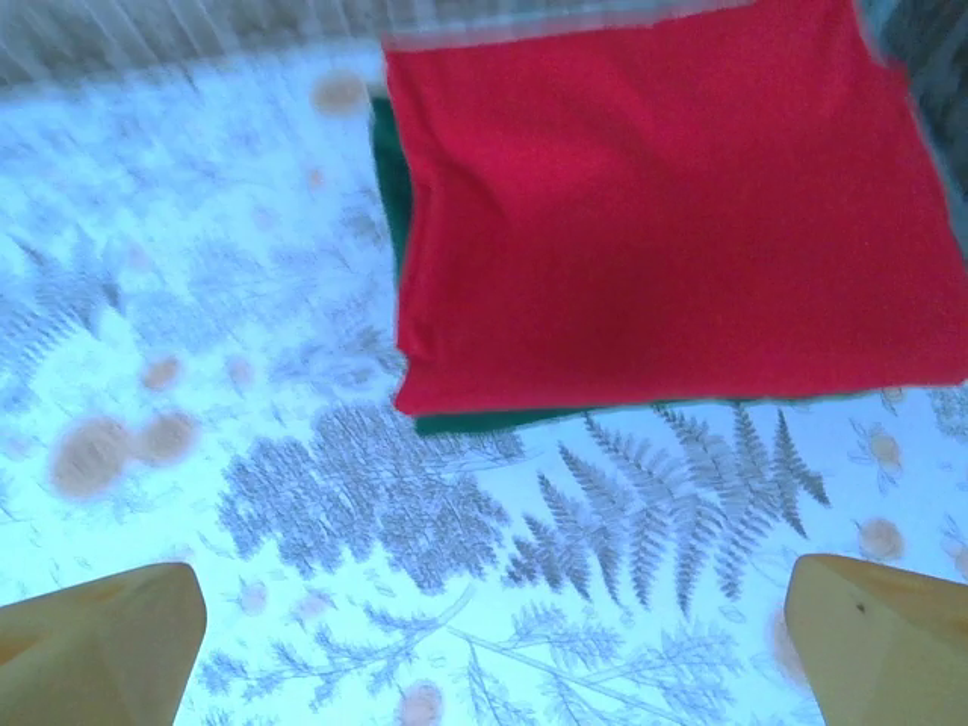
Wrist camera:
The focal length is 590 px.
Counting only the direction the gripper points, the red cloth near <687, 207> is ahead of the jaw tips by 19.6 cm.
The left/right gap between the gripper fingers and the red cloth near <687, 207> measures 8.9 cm right.
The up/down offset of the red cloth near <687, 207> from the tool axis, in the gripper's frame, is 2.3 cm up.
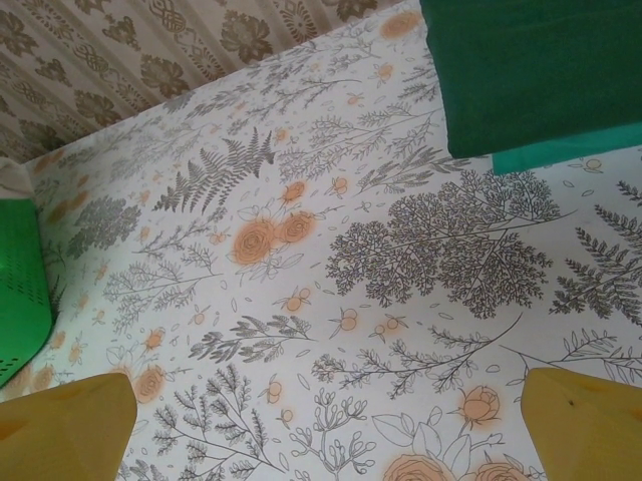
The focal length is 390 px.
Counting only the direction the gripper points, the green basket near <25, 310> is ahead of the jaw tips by 24.8 cm.
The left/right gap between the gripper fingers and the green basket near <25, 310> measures 29.2 cm left.
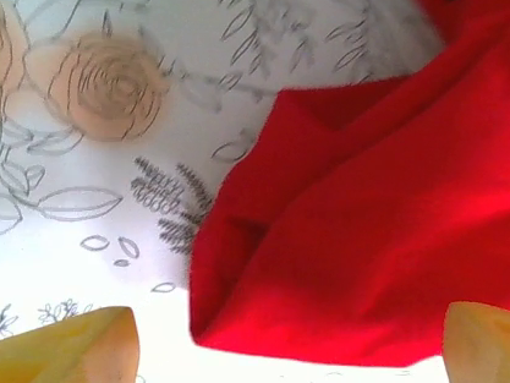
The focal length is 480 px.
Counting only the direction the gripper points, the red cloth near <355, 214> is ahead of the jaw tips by 2.3 cm.
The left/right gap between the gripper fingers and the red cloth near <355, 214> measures 1.5 cm right.
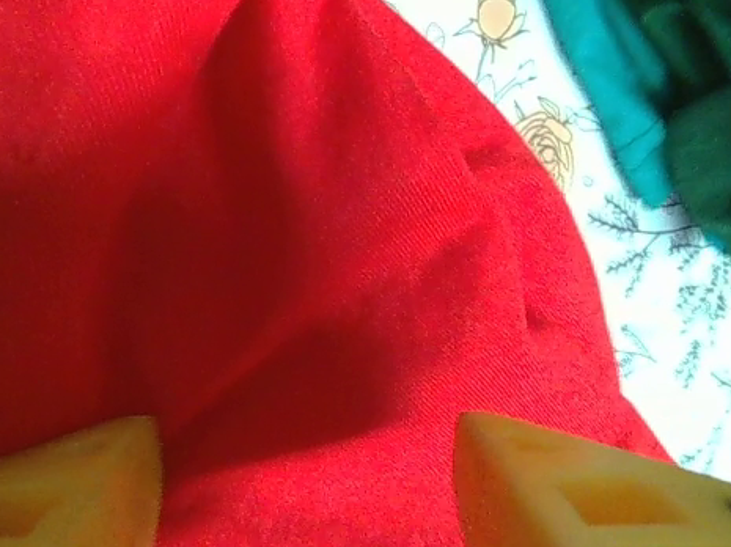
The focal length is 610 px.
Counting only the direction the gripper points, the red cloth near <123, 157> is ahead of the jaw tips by 1.2 cm.
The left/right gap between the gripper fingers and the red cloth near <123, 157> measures 2.6 cm left.
